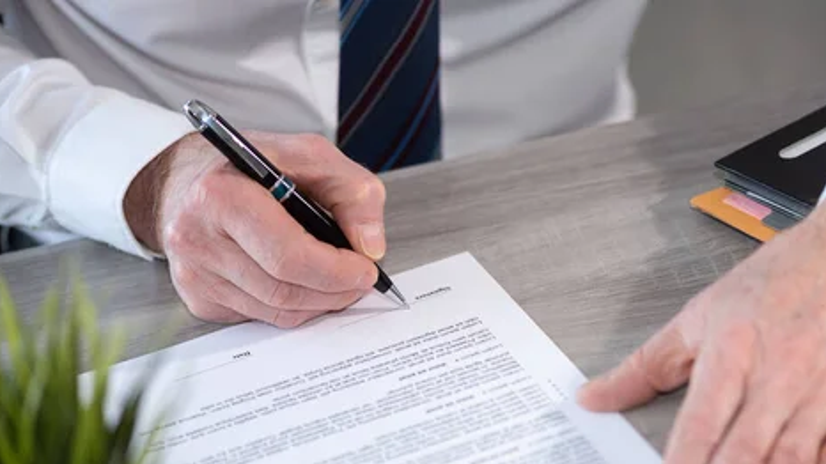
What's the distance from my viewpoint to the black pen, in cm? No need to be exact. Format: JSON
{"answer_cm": 78}
